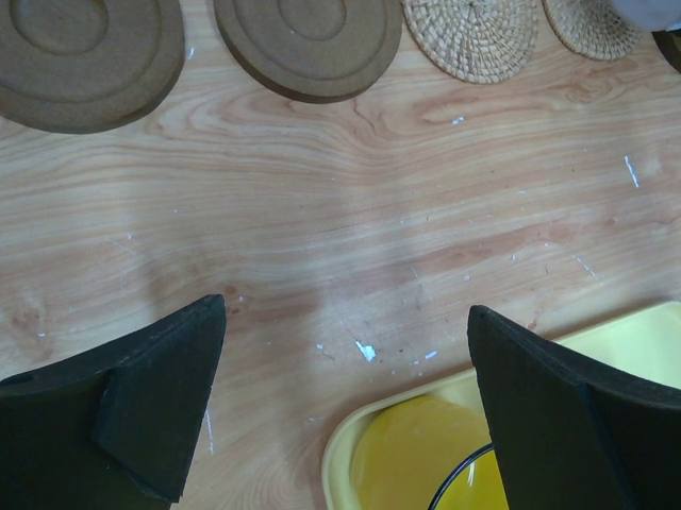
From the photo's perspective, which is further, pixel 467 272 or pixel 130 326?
pixel 467 272

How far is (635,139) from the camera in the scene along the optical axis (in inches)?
12.64

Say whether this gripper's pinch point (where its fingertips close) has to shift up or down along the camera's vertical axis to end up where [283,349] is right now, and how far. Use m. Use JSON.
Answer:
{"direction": "down", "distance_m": 0.031}

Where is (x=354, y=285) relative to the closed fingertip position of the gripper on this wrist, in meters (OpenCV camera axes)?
(0.005, -0.003, 0.092)

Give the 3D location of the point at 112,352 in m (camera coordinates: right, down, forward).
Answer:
(-0.052, 0.021, 0.091)

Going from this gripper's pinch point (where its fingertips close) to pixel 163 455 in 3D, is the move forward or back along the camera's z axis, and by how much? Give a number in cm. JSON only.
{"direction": "back", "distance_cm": 4.8}

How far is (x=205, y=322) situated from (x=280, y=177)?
121mm

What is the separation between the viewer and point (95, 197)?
0.202 metres

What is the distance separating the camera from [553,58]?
0.300m

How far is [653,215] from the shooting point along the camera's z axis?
32.1 centimetres

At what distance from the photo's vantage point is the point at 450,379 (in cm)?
24.1

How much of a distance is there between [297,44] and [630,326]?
0.300m

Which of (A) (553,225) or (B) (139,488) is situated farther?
(A) (553,225)

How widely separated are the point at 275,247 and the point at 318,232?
0.086 feet

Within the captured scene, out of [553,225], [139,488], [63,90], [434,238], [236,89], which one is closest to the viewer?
[139,488]

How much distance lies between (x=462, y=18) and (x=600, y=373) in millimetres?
261

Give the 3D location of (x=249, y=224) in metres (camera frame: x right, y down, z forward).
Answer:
(-0.053, -0.018, 0.225)

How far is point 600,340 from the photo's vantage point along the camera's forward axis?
293 mm

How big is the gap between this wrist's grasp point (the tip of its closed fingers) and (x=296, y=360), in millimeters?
91

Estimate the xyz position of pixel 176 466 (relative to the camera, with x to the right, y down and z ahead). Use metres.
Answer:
(-0.046, 0.056, 0.110)

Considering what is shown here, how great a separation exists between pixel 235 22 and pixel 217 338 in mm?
174

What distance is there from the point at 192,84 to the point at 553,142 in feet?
0.797

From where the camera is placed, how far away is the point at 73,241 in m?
0.198

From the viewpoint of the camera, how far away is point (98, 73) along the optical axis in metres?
0.198

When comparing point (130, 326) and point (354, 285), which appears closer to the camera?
point (130, 326)

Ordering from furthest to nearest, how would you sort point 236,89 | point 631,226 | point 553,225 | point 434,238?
point 631,226 > point 553,225 > point 434,238 > point 236,89

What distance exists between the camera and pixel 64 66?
0.637ft
